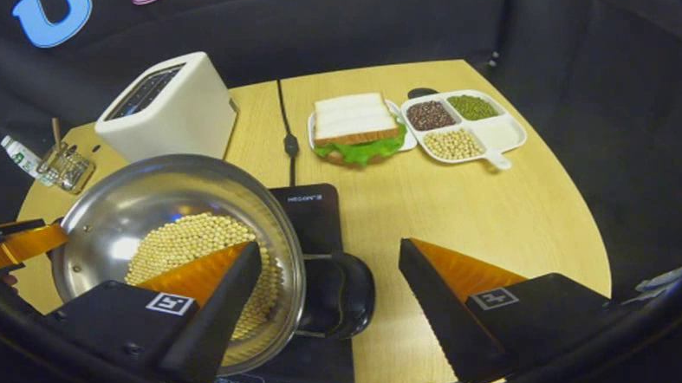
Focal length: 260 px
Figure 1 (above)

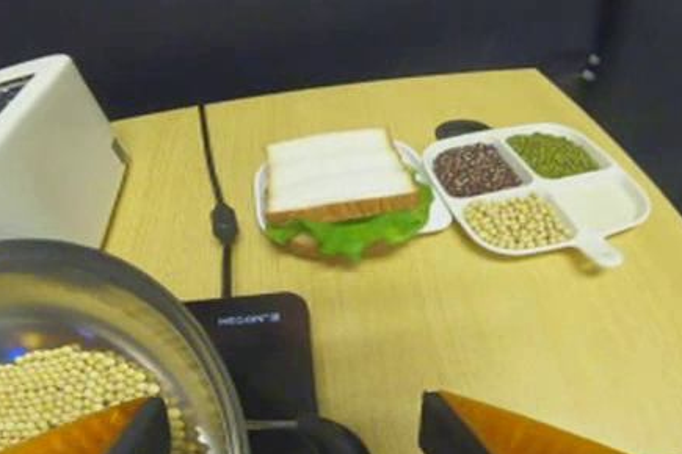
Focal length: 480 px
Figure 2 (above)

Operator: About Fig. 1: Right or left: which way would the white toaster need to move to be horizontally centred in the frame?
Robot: right
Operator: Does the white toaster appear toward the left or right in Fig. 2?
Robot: left
